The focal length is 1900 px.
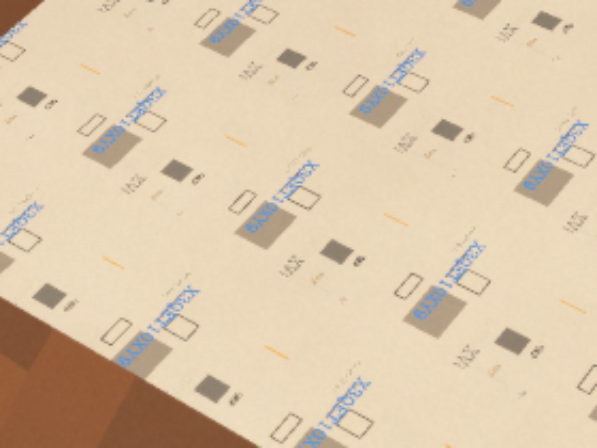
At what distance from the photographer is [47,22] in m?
0.545

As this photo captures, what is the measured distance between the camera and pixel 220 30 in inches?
21.21

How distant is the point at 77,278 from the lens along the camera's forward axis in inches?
18.87

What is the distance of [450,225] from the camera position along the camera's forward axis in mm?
485

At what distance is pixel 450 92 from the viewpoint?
517 mm

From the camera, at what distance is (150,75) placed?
52.8cm

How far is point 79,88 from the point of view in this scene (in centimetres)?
52.6

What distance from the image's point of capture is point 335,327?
1.524 feet

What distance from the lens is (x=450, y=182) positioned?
495 millimetres
